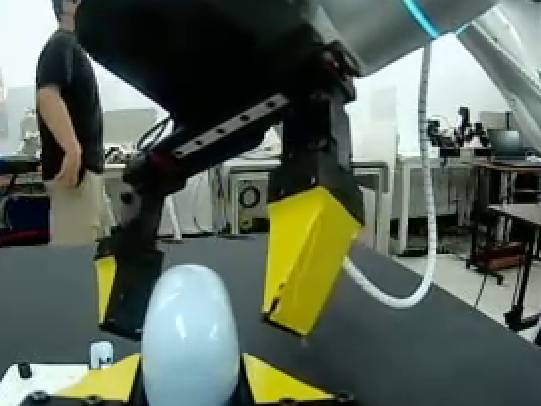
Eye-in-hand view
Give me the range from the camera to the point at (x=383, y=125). around 2.99 meters
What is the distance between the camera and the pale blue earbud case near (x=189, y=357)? around 0.09 meters
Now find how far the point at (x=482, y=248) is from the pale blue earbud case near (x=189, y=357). around 3.30 meters
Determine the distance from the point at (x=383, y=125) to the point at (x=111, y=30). around 3.01 meters
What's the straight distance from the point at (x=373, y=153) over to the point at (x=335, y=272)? around 3.00 meters
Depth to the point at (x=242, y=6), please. around 0.17 meters
